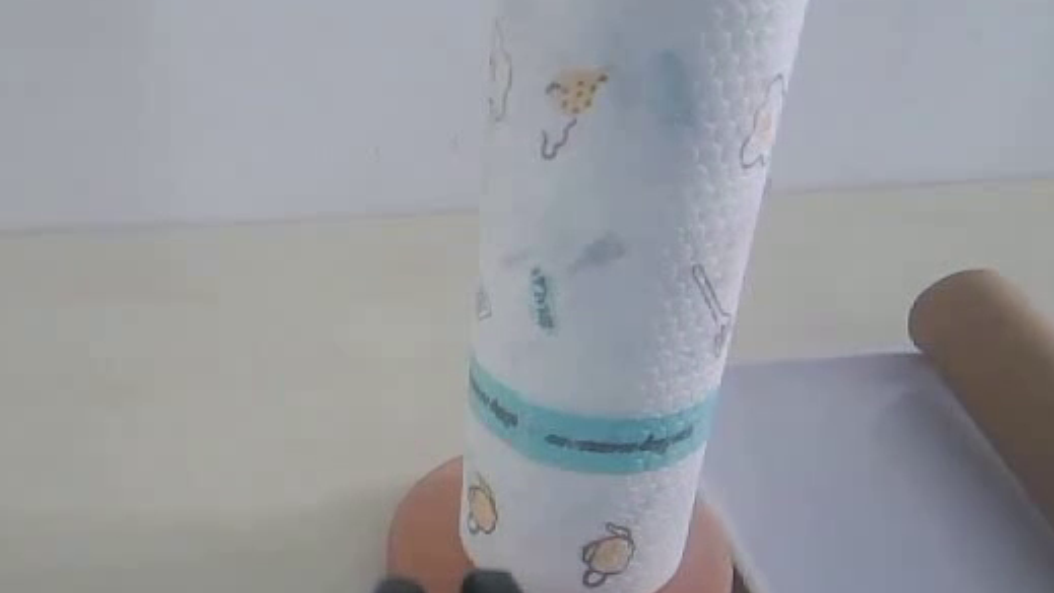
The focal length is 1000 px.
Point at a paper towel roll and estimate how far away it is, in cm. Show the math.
Pixel: (622, 291)
Endpoints: (479, 284), (738, 300)
Size in the image = sqrt((738 - 479)**2 + (300 - 284)**2) = 259 px
Real size ~ 7.1 cm
Distance = focal length * real size / size in the image = 1000 * 7.1 / 259 = 27.4 cm
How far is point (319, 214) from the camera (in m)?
0.672
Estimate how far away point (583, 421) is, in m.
0.286
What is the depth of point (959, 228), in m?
0.678
